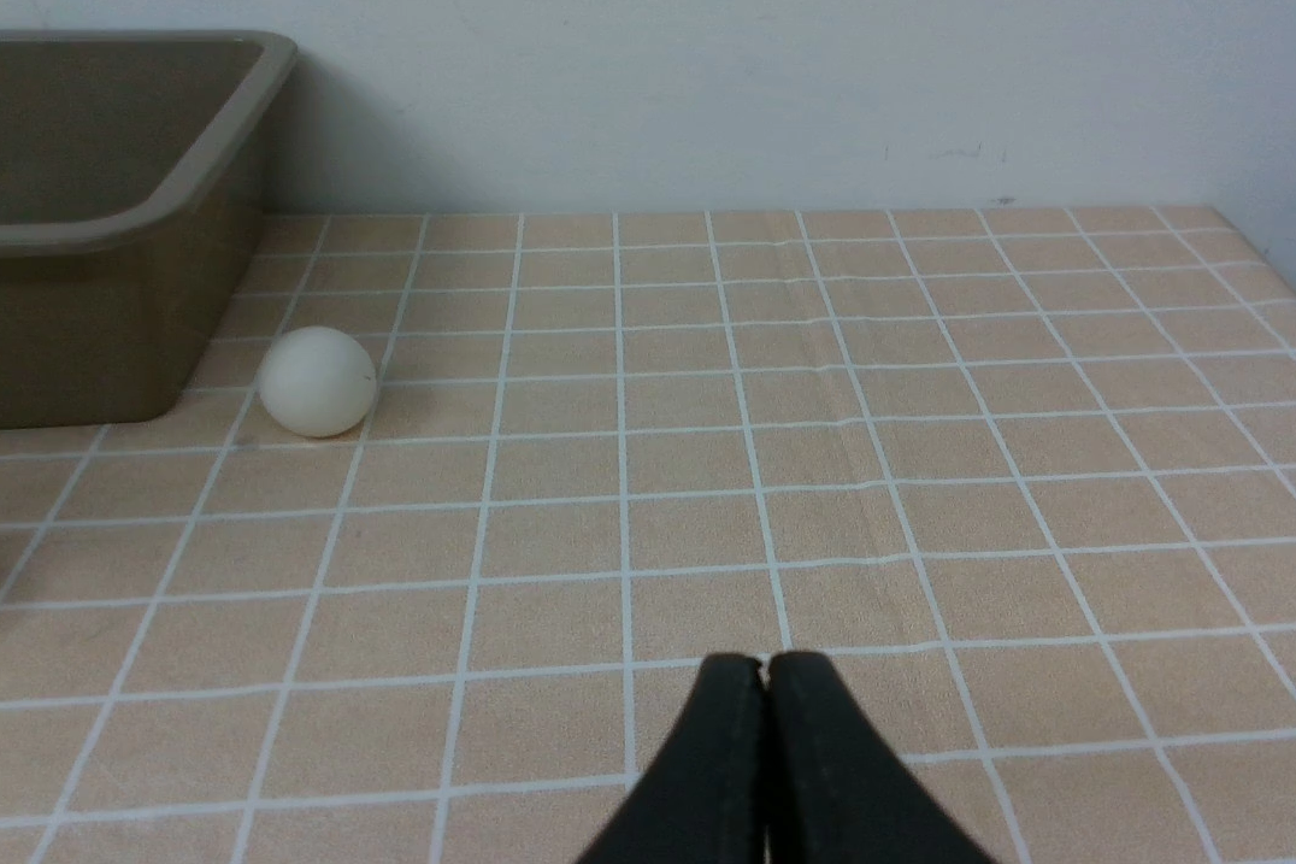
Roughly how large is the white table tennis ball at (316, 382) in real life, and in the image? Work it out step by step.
Physical size ≈ 4.1 cm
Opposite edges: (288, 430), (346, 334)
Size in the image = √((346 - 288)² + (430 - 334)²) = 112 px
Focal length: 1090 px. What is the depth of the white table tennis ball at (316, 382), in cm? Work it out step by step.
Depth = focal length × physical size / size in the image = 1090 × 4.1 / 112 = 39.9 cm
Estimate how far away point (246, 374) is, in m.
0.447
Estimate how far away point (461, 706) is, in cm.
31.1
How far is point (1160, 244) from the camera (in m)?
0.536
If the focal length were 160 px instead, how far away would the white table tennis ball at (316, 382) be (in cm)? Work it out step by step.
Depth = focal length × physical size / size in the image = 160 × 4.1 / 112 = 5.9 cm
